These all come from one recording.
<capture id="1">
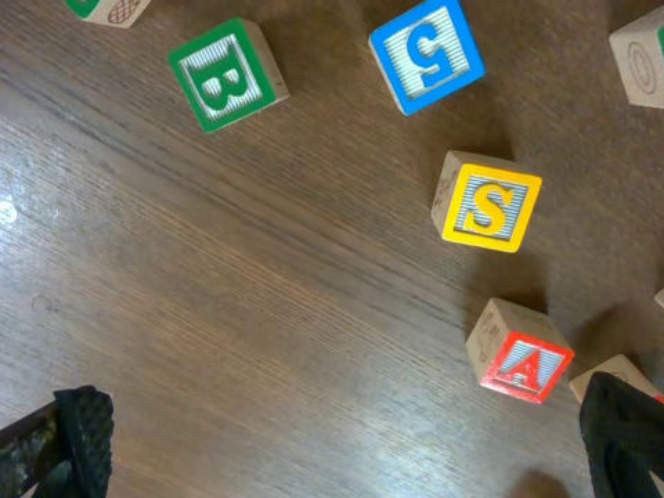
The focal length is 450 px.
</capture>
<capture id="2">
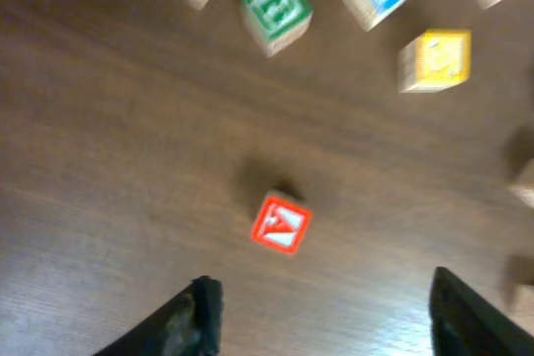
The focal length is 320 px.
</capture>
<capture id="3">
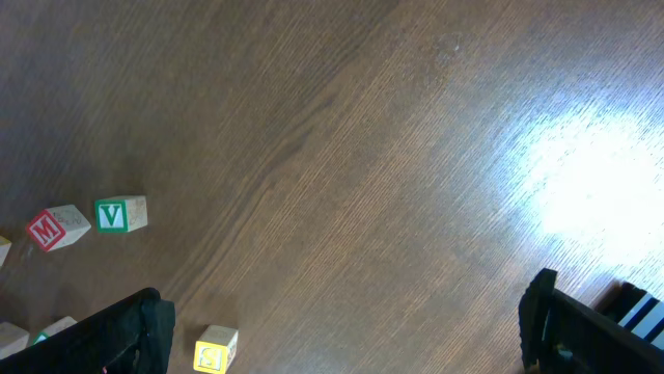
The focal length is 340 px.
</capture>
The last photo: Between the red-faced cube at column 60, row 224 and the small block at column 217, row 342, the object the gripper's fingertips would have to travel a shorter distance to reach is the small block.
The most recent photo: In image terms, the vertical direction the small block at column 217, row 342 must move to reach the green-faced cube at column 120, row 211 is up.
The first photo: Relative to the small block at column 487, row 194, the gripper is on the left.
